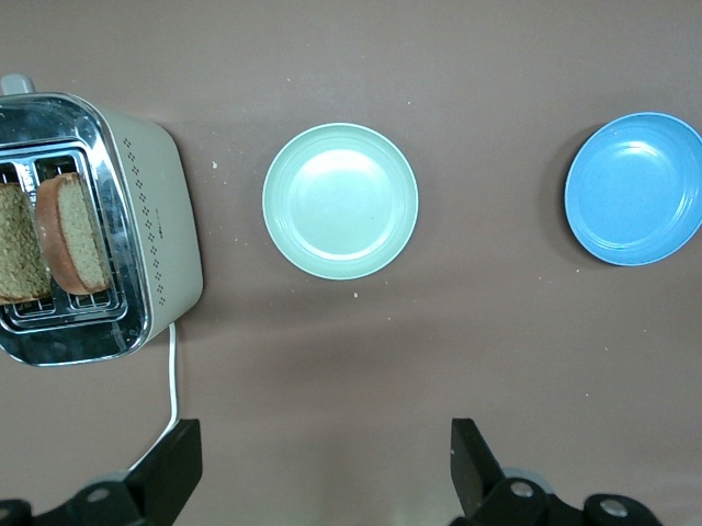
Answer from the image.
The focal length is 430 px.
Which is closer to where the photo was taken from, the bread slice located at [67, 229] or the blue plate located at [634, 178]?

the bread slice

How wide does the hand have to open to take the bread slice located at [67, 229]? (Unit: cm)

approximately 4.7 cm

Need the bread slice located at [67, 229]'s length. (Unit: cm)

approximately 9.9 cm

Depth of the toaster located at [55, 134] from the viewer? (Unit: cm)

approximately 36.4 cm

